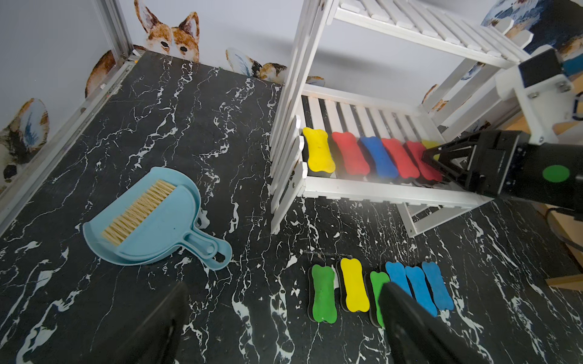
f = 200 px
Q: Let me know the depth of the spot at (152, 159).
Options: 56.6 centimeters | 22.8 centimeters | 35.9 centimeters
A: 35.9 centimeters
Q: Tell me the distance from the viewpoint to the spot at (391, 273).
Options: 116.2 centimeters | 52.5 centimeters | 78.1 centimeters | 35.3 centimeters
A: 35.3 centimeters
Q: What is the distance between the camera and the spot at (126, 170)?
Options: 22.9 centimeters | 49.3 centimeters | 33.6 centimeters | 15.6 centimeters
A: 33.6 centimeters
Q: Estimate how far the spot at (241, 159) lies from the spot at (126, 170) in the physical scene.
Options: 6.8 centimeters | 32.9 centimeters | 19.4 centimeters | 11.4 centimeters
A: 19.4 centimeters
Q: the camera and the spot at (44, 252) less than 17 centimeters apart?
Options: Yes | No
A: No
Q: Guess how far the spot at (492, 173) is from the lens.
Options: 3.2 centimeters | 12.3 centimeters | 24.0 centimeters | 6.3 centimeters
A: 24.0 centimeters
